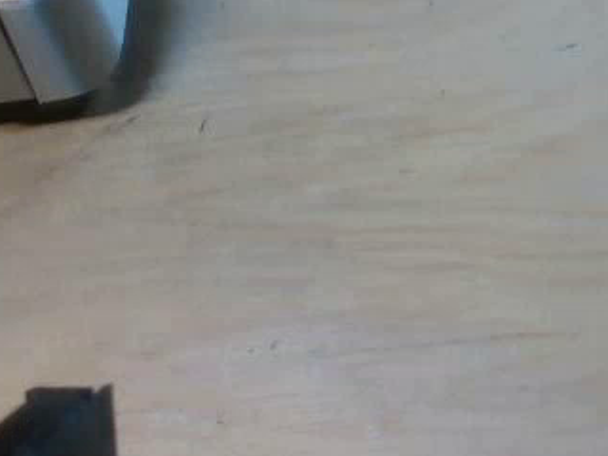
camera depth of pixel 418,380: 0.305m
pixel 221,323 vs pixel 56,439 nearer camera: Pixel 56,439
pixel 65,33 camera depth: 0.352m
pixel 46,124 depth (from camera): 0.385m
camera range to the wooden table at pixel 513,185: 0.328m
dist pixel 550,130 to the wooden table at pixel 513,185: 0.021m
pixel 333,183 range from camera: 0.345m
pixel 550,130 distance from lens: 0.334m
